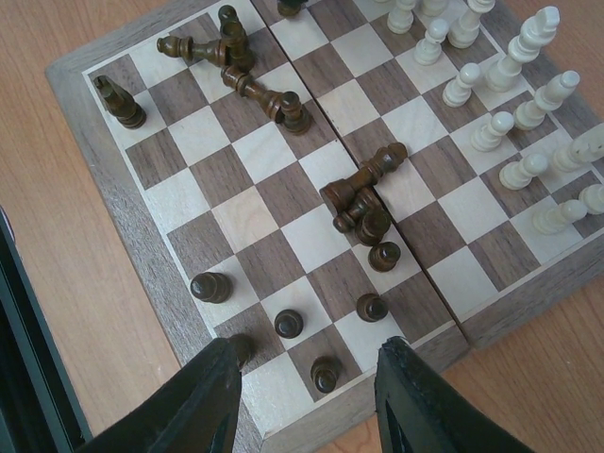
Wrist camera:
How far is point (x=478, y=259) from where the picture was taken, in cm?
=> Estimated at 20.8 centimeters.
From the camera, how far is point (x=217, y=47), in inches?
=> The depth is 8.7 inches.
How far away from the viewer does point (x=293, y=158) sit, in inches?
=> It's about 8.8 inches away.
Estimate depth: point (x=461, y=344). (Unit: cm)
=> 19.9 centimeters or so.
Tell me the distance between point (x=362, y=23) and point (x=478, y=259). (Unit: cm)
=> The distance is about 16.6 centimeters.
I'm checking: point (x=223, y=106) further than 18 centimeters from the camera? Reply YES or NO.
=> YES.
